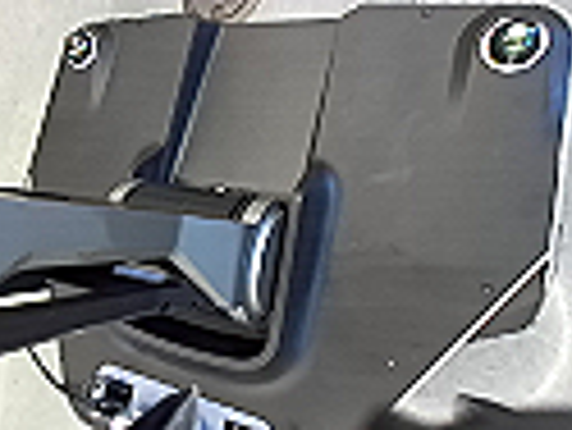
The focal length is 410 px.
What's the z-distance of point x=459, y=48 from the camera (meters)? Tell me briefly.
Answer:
From the viewpoint of this photo, point x=459, y=48 is 0.410m away.
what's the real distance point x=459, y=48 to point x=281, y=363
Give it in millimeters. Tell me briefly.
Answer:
Straight-line distance, point x=459, y=48 to point x=281, y=363: 352mm.
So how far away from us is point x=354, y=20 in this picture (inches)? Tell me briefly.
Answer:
Point x=354, y=20 appears at a camera distance of 17.8in.
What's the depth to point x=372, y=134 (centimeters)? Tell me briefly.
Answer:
In this image, the depth of point x=372, y=134 is roughly 42.1cm.
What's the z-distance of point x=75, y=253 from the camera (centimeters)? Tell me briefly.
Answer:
Measured from the camera, point x=75, y=253 is 20.3cm away.
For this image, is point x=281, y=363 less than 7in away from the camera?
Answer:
No.
